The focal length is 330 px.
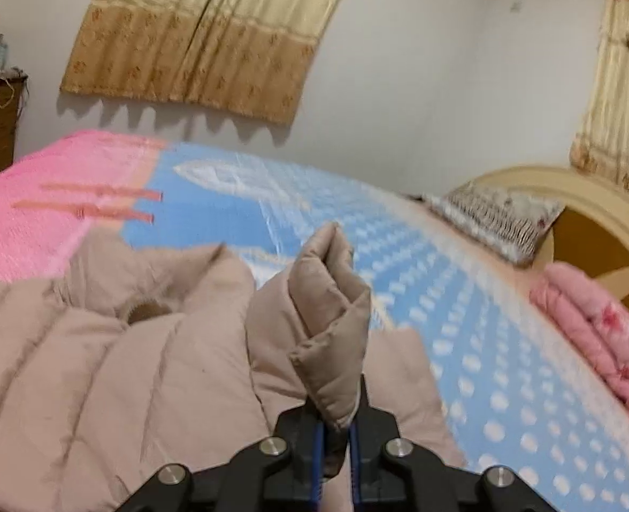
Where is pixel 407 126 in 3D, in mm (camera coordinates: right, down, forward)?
(653, -963, 2188)

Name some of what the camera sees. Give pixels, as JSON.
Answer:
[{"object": "tan coat", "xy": [79, 343]}]

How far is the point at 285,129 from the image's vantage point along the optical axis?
1.990 m

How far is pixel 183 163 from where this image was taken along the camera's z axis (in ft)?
2.694

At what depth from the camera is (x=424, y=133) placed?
222.3cm

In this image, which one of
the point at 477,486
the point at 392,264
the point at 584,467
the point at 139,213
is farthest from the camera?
the point at 392,264

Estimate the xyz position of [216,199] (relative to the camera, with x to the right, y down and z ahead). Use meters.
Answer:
(-0.202, -0.119, 0.648)

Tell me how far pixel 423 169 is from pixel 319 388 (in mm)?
2314

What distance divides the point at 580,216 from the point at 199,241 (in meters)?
1.274

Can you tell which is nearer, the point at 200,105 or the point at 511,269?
the point at 511,269

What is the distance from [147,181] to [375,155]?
6.160 ft

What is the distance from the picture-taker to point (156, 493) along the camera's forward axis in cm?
5.2

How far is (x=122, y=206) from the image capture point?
490 mm

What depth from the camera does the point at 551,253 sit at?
1.081 meters

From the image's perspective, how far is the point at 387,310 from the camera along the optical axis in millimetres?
467

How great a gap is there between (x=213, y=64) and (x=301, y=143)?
78.2 cm

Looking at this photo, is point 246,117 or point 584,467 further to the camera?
point 246,117

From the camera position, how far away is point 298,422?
8.2 cm
